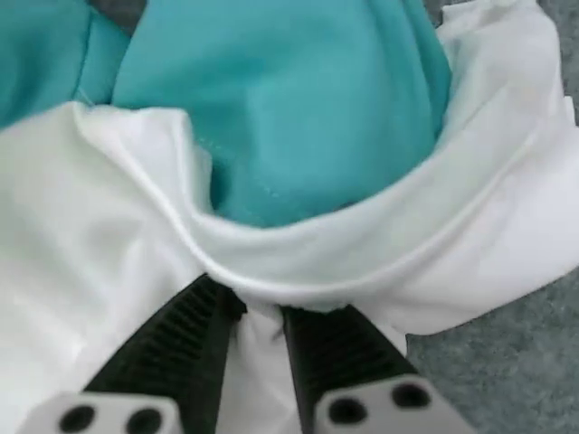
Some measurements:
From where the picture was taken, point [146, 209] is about 0.133 m away.
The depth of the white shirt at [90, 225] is 0.134 m.
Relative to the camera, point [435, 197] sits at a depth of 0.122 m.
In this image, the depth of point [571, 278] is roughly 0.194 m.
